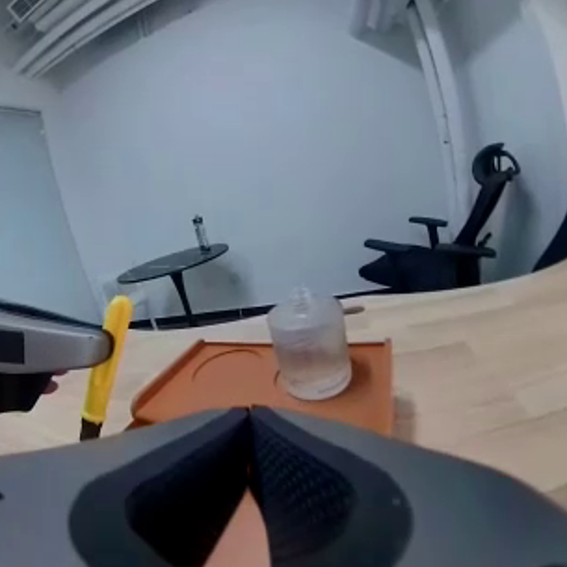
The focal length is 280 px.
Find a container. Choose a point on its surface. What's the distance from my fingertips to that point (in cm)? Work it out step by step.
Where the fingertips would meet: at (230, 400), depth ≈ 10.7 cm
Container: at (307, 328), depth ≈ 21.6 cm
Ahead = object depth - fingertip depth = 21.6 - 10.7 = 10.9 cm
Right of the fingertips ≈ 5.4 cm
Down from the fingertips ≈ -0.6 cm
Straight-line distance = sqrt(ahead^2 + right^2 + down^2) = sqrt(10.9^2 + 5.4^2 + (-0.6)^2) = 12.2 cm
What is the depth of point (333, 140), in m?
1.80
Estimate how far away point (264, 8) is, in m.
1.63
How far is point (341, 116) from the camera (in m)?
1.75
